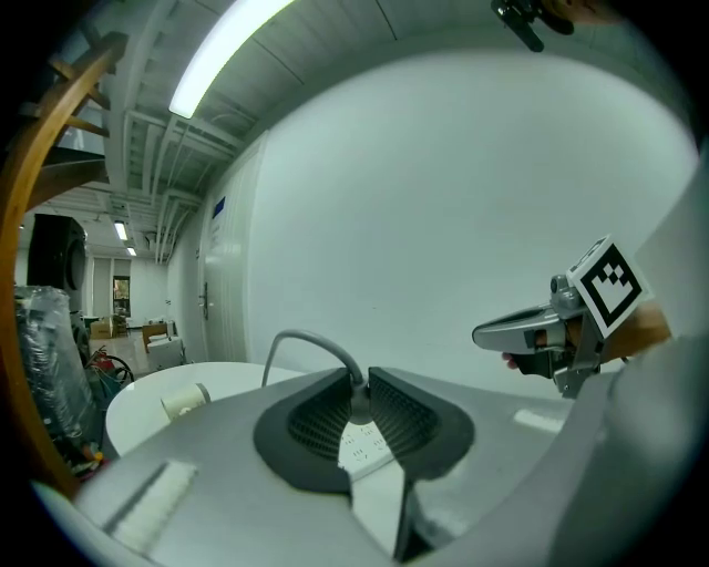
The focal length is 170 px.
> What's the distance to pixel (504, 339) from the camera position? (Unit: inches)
Approx. 5.6 inches
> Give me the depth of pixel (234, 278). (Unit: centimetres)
Approx. 86.2 centimetres
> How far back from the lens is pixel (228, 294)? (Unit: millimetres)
Approx. 908 millimetres
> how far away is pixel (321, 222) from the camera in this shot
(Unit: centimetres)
Approx. 54.0 centimetres
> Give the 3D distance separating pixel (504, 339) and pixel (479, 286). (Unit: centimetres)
Approx. 22.8 centimetres
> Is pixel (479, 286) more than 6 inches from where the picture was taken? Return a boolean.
True
